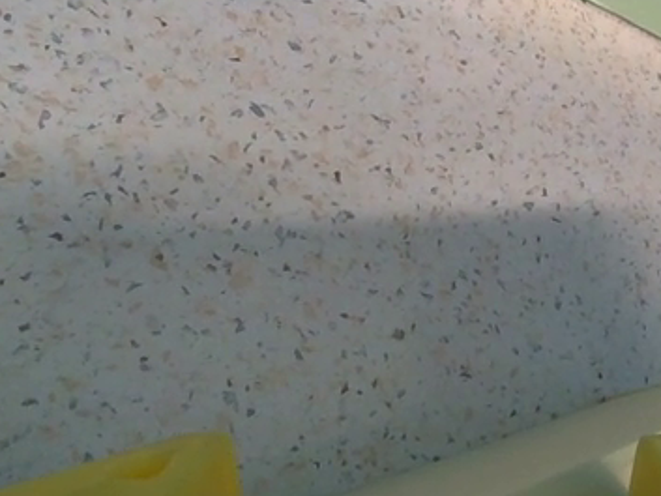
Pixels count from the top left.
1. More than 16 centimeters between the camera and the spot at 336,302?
yep
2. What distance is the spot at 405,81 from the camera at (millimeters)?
233 millimeters
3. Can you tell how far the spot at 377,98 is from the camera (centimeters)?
22.7 centimeters
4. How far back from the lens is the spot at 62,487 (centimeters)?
8.0 centimeters
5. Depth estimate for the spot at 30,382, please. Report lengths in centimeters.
16.5 centimeters
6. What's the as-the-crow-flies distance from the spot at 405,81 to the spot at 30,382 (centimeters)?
13.8 centimeters
